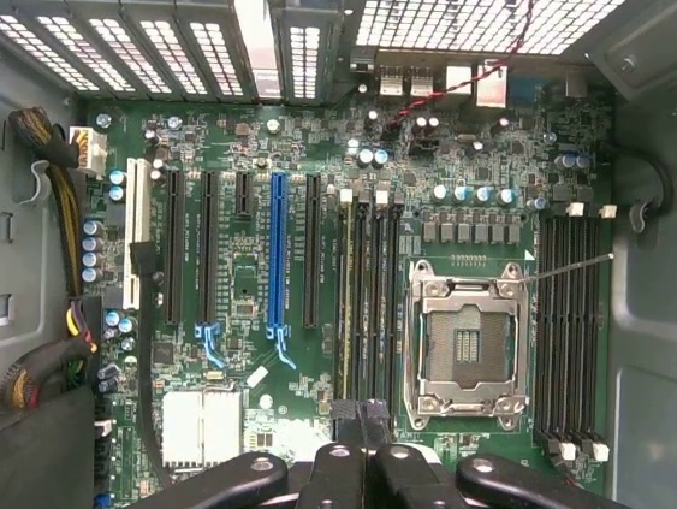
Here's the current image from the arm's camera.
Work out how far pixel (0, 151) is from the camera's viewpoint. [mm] It's 211 millimetres away.
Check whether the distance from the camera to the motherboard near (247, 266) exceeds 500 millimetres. no
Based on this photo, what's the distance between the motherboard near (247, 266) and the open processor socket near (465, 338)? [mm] Straight line: 139 millimetres.
